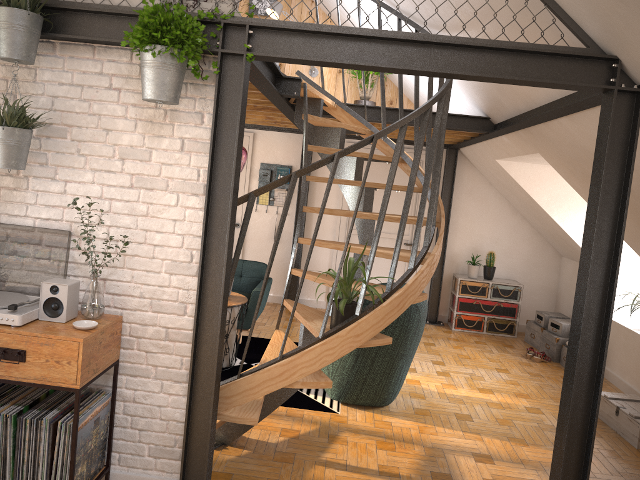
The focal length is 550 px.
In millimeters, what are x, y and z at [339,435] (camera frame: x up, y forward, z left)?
(-1542, 3903, -134)

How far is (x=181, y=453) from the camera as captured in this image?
9.71 feet

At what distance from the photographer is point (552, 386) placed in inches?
213

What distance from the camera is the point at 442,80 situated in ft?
13.6

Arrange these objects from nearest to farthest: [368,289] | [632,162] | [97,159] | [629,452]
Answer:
[632,162]
[97,159]
[368,289]
[629,452]

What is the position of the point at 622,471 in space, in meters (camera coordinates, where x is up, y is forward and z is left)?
(-1.75, 3.81, -2.08)

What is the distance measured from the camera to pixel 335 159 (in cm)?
303

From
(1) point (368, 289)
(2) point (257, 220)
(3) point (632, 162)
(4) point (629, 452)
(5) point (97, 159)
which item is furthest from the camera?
(2) point (257, 220)

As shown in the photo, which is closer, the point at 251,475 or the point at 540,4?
the point at 540,4

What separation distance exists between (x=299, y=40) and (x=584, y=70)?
1.39 metres

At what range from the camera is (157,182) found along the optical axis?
2874 millimetres

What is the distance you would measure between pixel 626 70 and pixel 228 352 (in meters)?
3.74

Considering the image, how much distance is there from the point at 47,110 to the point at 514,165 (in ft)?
15.9

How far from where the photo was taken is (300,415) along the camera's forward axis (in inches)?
164

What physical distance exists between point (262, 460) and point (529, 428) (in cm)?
221

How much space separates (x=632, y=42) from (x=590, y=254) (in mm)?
982

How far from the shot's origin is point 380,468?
11.5 feet

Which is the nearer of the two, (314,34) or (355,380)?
(314,34)

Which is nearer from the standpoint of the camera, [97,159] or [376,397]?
[97,159]

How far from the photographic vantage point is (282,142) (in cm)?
755

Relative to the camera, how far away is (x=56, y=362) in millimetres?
2486

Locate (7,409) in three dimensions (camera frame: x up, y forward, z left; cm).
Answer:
(-90, 259, 146)

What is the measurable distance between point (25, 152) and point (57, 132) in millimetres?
223
